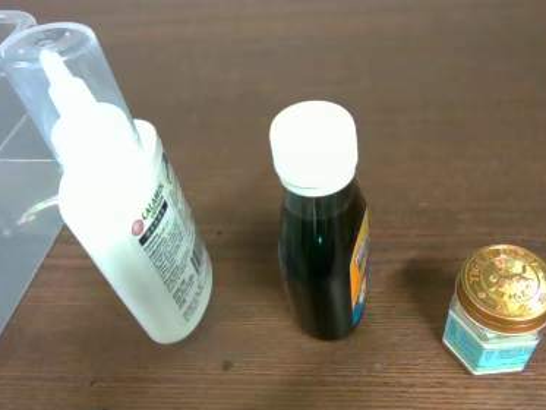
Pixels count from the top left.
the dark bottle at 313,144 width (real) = 3.5 cm
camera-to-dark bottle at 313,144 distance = 16.2 cm
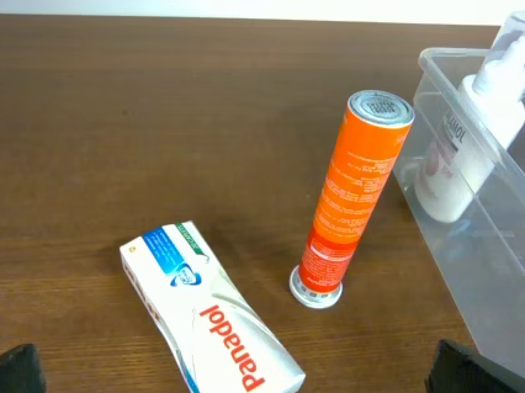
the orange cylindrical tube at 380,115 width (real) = 2.6 cm
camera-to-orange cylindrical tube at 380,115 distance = 16.0 cm
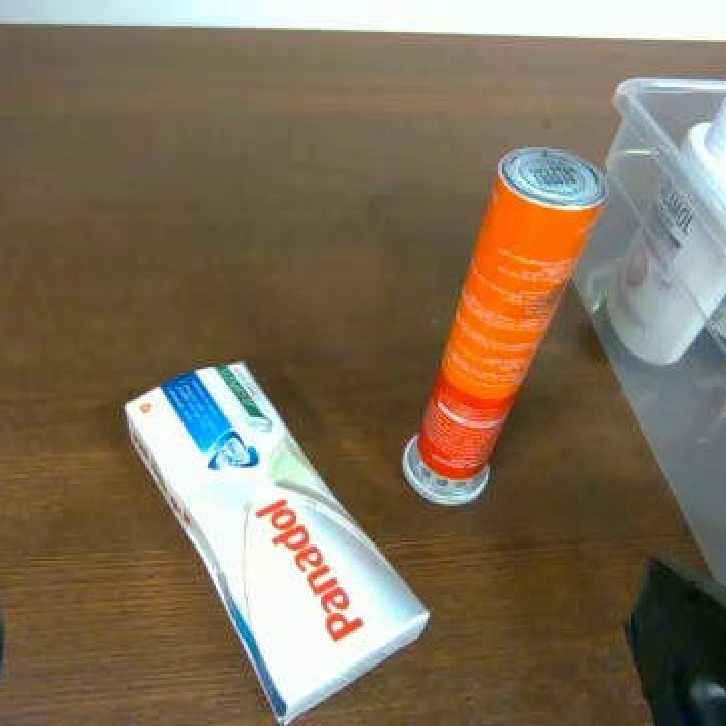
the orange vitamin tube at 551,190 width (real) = 2.6 cm
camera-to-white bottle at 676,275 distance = 27.6 cm
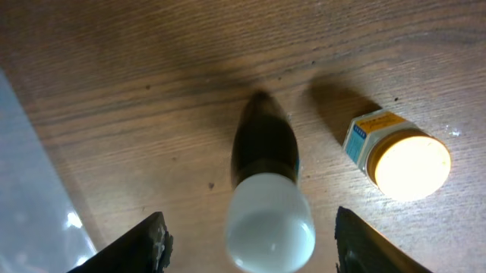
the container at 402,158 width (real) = 3.9 cm
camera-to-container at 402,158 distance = 12.8 cm
